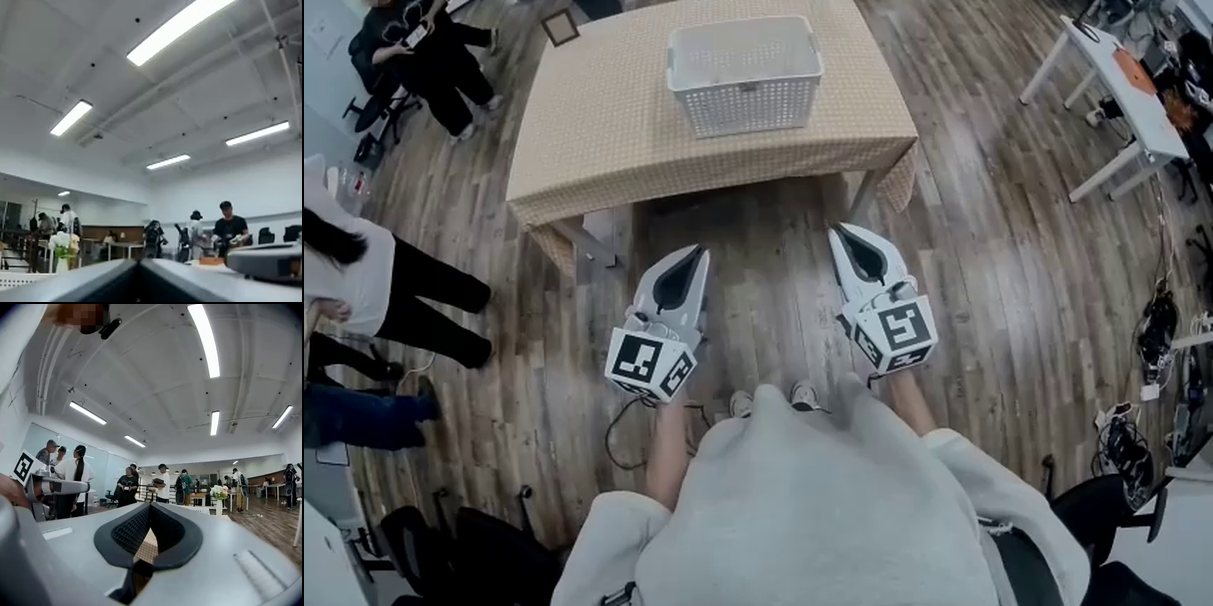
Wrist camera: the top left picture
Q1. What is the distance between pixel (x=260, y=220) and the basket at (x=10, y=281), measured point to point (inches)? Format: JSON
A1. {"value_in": 182.3}

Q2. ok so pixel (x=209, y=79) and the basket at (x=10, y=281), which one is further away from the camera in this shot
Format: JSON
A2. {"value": "pixel (x=209, y=79)"}

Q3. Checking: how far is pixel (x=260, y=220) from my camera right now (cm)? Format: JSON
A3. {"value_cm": 381.1}

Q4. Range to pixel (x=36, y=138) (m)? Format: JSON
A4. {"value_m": 3.790}

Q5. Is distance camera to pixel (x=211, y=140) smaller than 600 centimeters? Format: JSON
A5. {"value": true}

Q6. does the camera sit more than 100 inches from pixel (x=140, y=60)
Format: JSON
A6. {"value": false}

